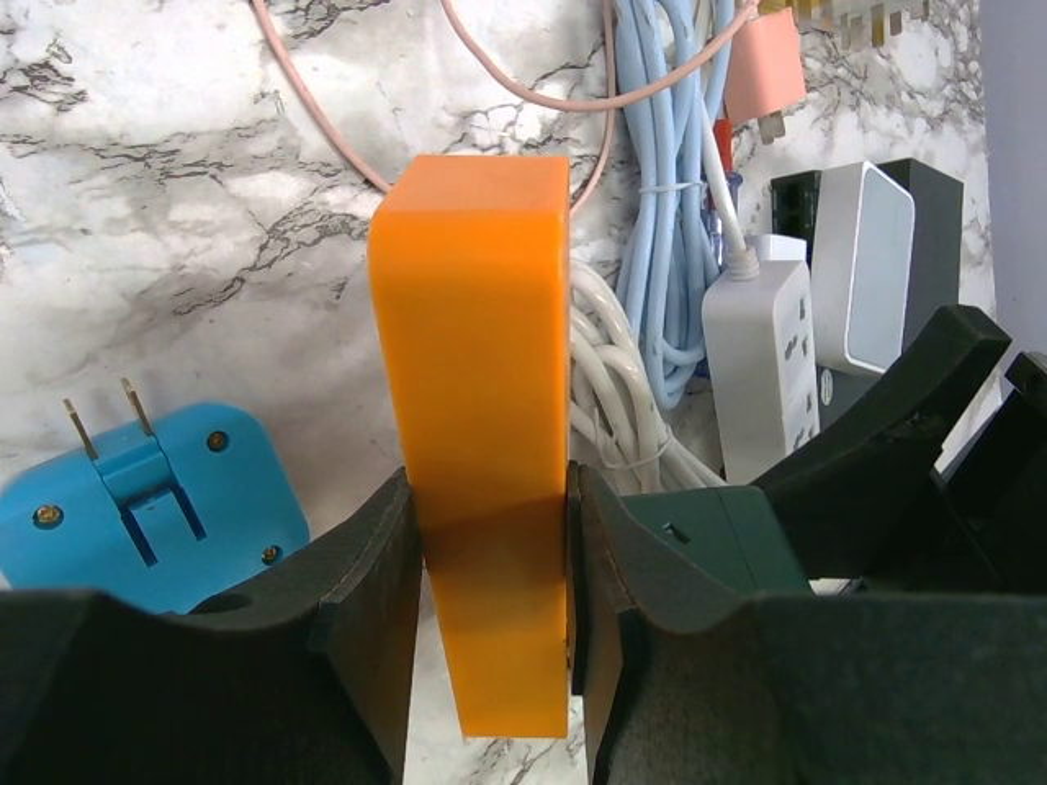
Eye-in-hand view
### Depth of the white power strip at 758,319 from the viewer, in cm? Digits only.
25.9

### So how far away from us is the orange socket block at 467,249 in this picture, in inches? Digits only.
3.8

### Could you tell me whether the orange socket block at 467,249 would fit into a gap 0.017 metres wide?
No

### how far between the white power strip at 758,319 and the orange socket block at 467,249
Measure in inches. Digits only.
7.5

